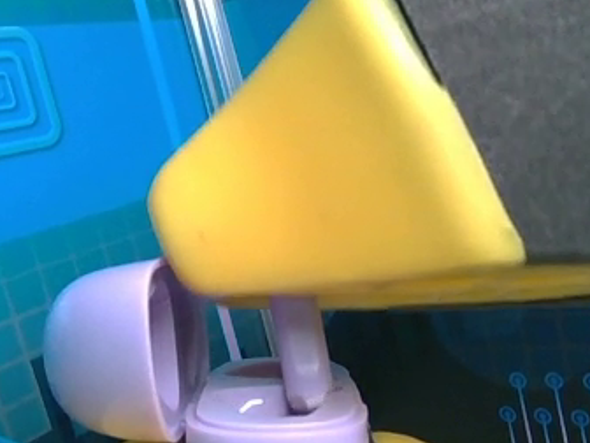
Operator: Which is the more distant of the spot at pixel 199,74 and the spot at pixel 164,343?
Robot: Of the two, the spot at pixel 199,74 and the spot at pixel 164,343, the farther is the spot at pixel 199,74.
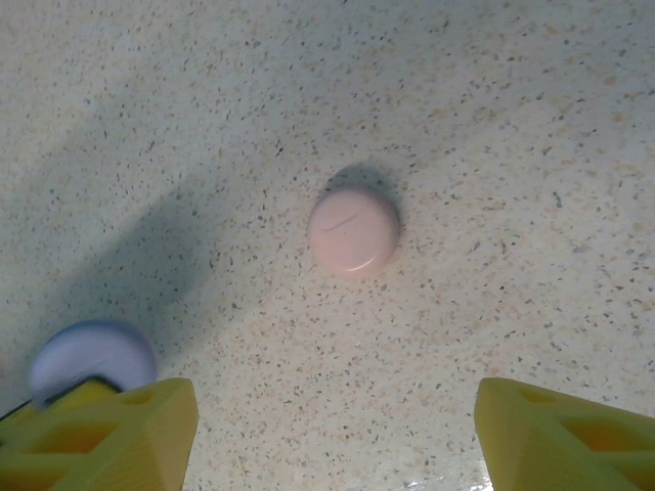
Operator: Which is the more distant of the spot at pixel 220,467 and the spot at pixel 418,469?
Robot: Of the two, the spot at pixel 220,467 and the spot at pixel 418,469, the farther is the spot at pixel 220,467.
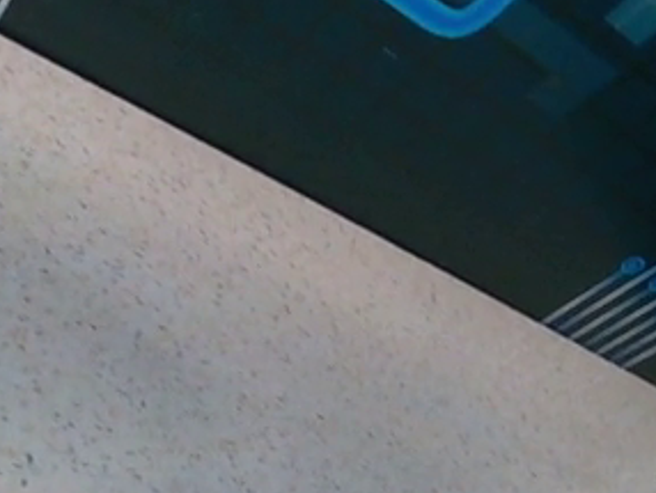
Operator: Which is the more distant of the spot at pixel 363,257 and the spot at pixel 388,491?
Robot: Of the two, the spot at pixel 363,257 and the spot at pixel 388,491, the farther is the spot at pixel 363,257.
